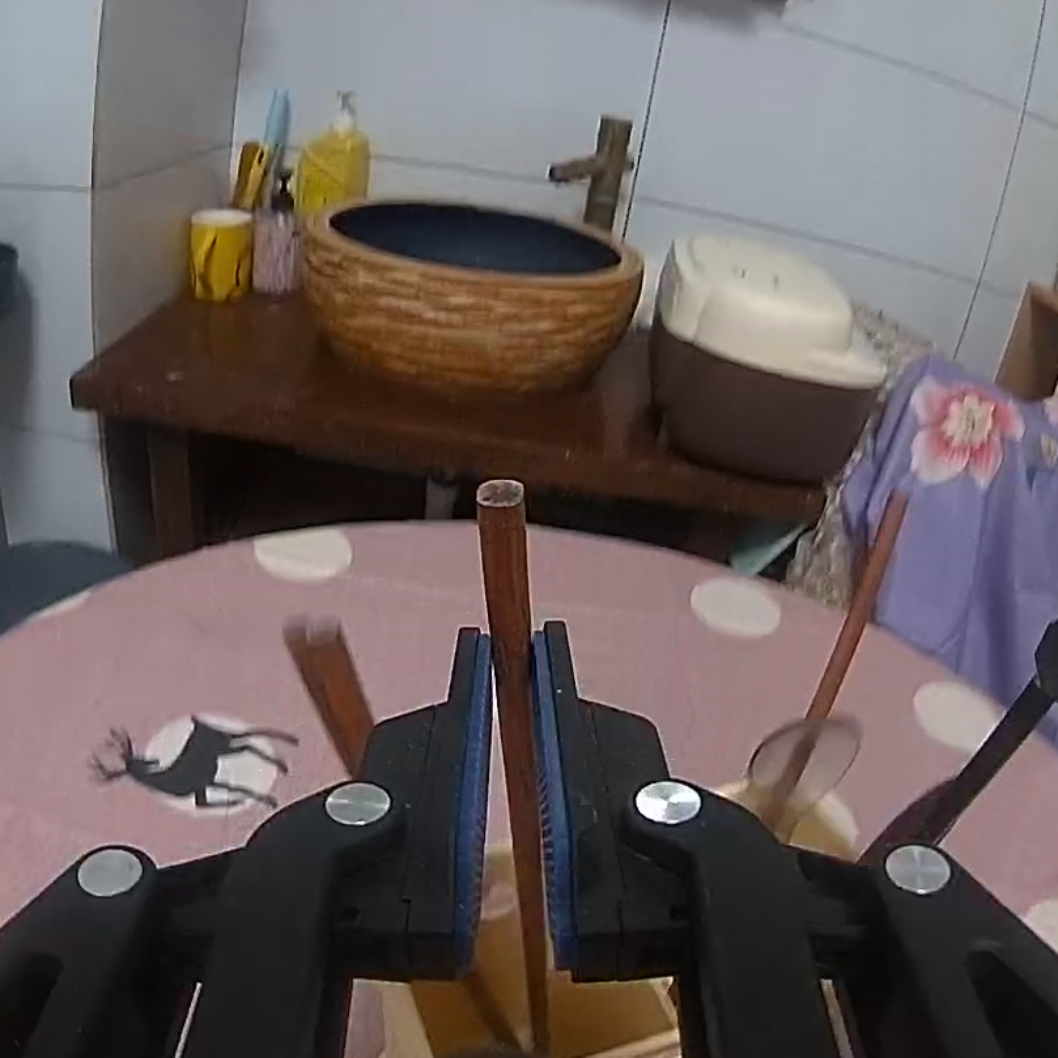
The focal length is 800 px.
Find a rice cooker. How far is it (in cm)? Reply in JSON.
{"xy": [760, 353], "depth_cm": 68.9}
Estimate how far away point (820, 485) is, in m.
0.79
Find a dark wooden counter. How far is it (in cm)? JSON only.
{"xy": [276, 392], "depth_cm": 78.2}
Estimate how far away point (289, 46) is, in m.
1.02
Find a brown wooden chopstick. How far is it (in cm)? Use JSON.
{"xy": [508, 602], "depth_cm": 11.5}
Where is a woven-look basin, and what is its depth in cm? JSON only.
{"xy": [472, 301], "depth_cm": 73.7}
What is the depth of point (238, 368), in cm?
82.4
